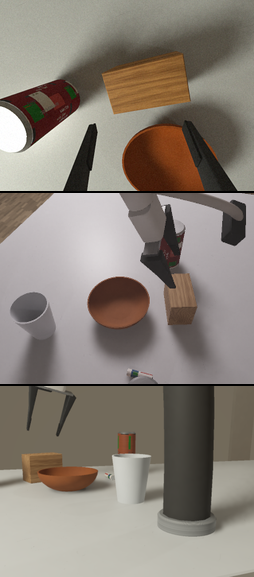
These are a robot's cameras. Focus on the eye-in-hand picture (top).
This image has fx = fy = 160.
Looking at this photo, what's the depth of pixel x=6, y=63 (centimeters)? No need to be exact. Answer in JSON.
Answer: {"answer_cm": 29}
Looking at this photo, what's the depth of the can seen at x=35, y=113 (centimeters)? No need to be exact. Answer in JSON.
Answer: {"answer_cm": 18}
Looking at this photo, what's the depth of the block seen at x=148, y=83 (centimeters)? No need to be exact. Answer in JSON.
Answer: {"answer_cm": 18}
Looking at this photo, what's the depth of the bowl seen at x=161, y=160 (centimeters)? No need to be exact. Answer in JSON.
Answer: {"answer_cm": 29}
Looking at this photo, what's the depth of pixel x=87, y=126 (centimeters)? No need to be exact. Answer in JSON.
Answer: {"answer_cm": 30}
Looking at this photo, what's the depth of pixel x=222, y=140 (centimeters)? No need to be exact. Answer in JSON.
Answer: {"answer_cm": 26}
